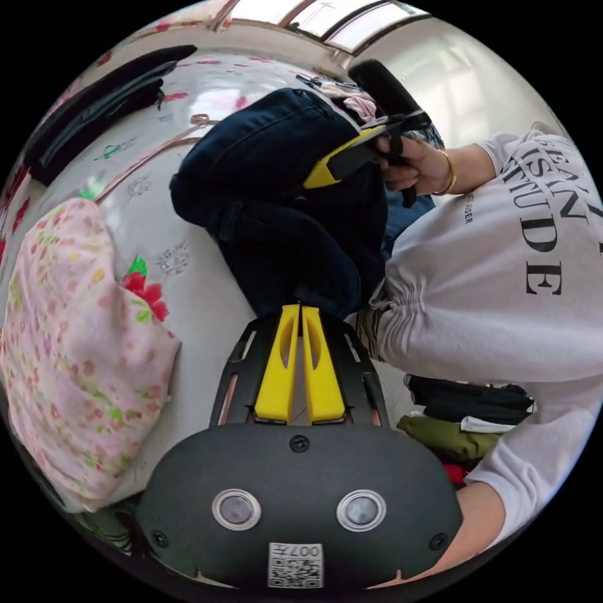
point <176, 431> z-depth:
16 cm
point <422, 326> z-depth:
28 cm
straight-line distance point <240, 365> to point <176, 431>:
21 cm
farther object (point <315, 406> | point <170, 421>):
Point <170, 421>
